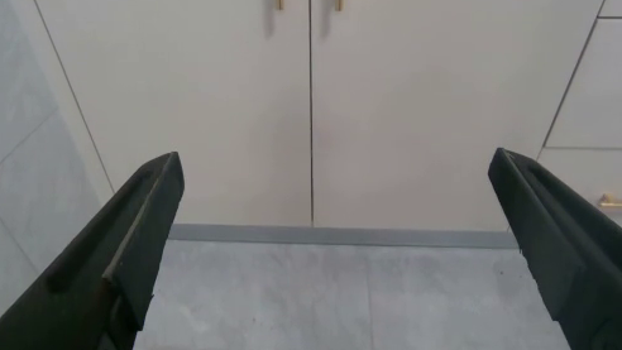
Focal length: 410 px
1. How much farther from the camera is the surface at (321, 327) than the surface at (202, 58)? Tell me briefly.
Around 18.4 cm deeper.
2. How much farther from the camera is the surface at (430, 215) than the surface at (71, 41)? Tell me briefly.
Around 23.4 cm deeper.
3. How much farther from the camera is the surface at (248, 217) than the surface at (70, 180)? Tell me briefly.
Around 14.3 cm deeper.
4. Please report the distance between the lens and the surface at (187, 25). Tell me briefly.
The camera is 63.9 cm from the surface at (187, 25).
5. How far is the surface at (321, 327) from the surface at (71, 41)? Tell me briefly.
70.7 cm or so.
